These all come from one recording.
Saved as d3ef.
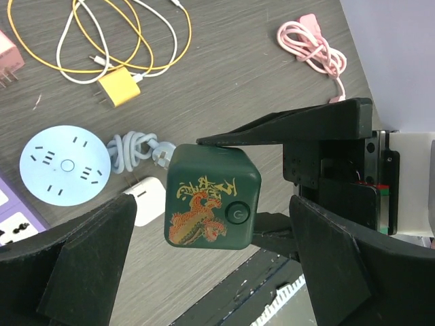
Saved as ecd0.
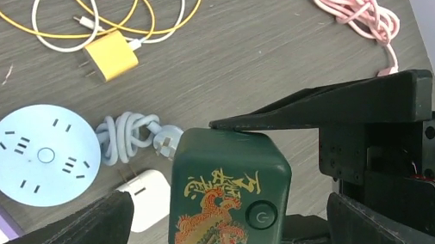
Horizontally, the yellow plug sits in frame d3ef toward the left.
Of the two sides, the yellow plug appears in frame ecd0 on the left.
